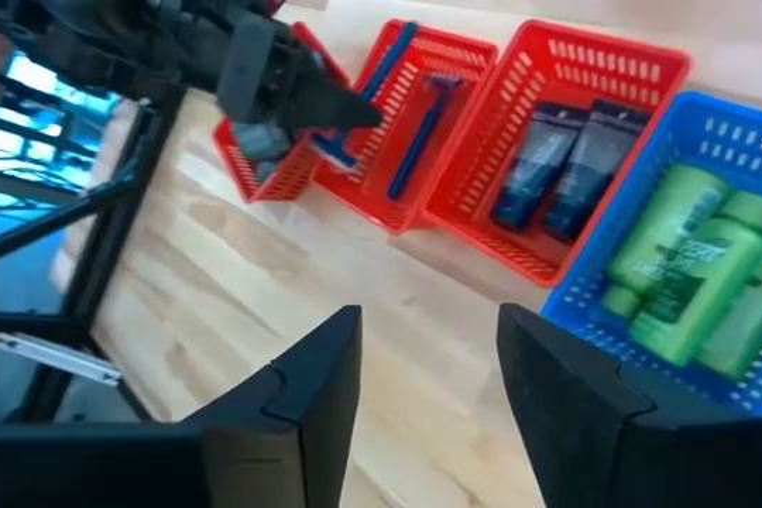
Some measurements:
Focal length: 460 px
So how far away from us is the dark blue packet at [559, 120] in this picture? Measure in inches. 13.1 in
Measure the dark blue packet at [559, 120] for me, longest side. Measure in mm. 101 mm
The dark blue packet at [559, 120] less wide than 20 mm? no
